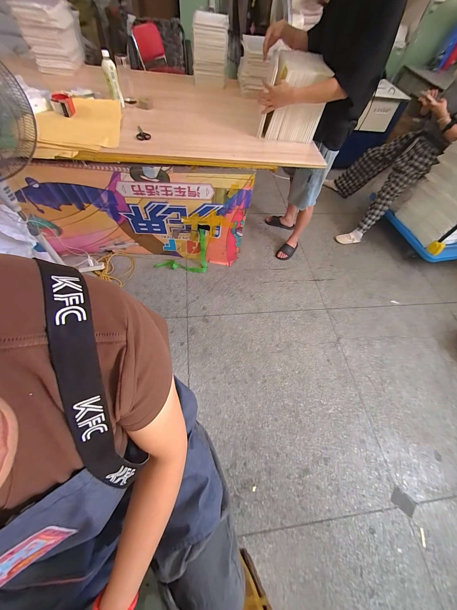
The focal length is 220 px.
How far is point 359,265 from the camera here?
1.765m

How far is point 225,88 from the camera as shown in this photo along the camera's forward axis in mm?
1456

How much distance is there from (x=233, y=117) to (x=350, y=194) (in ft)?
4.762

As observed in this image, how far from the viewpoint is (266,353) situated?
1.354 m

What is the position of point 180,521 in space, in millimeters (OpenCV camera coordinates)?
(-89, 399, 419)

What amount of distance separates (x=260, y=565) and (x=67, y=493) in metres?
1.114

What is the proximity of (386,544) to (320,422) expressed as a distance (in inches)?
19.04

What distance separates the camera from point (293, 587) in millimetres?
889

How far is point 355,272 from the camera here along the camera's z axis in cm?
172.7

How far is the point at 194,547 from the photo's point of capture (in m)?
0.408

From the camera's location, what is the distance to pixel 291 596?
876 mm

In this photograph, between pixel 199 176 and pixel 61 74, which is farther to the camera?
pixel 61 74

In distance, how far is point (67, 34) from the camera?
1206 mm

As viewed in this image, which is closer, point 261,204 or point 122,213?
point 122,213

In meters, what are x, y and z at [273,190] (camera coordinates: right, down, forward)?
(0.435, -1.126, 2.126)

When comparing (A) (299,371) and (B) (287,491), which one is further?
(A) (299,371)

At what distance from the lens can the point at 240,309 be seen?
149.1 cm

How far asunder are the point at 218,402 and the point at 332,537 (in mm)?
717

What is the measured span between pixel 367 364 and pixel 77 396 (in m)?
1.555

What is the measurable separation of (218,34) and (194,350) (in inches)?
72.83

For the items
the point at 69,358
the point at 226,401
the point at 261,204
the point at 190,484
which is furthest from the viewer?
the point at 261,204

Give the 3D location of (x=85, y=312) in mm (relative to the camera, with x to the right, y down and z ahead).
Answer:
(-114, 6, 176)

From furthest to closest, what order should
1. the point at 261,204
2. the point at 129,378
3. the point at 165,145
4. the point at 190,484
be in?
the point at 261,204 > the point at 165,145 > the point at 190,484 > the point at 129,378
